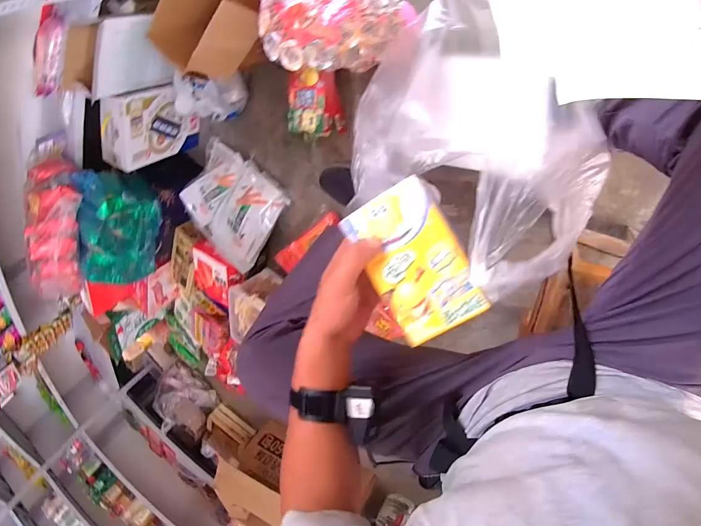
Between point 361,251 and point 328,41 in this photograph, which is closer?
point 361,251

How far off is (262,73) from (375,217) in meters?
0.689

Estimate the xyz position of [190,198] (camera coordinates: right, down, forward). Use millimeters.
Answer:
(-499, -196, 1093)

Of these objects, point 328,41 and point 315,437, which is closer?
point 315,437

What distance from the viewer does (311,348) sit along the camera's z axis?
393mm

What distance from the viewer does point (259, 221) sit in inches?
39.57

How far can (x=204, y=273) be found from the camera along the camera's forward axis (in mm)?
1150

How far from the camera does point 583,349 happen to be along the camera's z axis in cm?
30.2

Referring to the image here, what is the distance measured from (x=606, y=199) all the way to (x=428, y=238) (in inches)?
19.70

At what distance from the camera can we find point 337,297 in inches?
15.24

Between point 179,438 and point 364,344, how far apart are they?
2.181 meters

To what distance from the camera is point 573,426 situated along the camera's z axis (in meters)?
0.245

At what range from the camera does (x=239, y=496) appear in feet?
4.725

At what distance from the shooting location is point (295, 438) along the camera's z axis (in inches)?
14.89

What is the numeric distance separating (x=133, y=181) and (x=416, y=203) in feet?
3.008

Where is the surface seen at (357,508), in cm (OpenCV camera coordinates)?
(-0.4, 27.9, 37.2)

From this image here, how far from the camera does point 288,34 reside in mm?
486

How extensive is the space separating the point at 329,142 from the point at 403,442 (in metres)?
0.667

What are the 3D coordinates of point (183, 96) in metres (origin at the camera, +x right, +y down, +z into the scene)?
(-0.449, -0.422, 0.850)

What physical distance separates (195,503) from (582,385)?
8.621 ft
